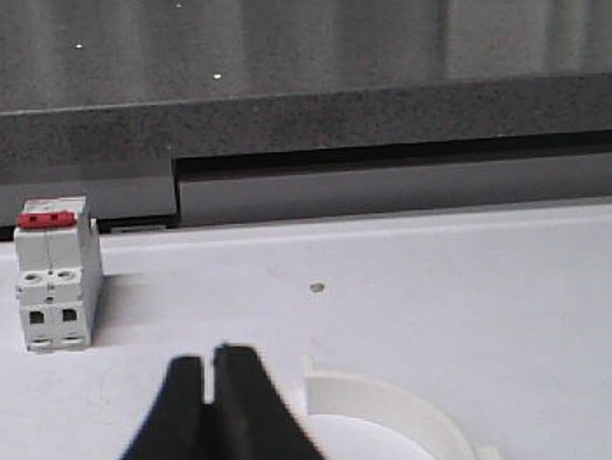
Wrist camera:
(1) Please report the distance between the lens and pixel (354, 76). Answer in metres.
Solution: 0.573
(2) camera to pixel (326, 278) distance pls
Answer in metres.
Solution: 0.531
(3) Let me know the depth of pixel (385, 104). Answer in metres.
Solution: 0.554
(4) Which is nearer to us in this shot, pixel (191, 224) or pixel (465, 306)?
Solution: pixel (465, 306)
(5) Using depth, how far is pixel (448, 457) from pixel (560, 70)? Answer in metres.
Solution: 0.285
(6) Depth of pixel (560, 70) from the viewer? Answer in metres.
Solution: 0.565
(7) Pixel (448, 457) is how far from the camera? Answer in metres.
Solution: 0.384
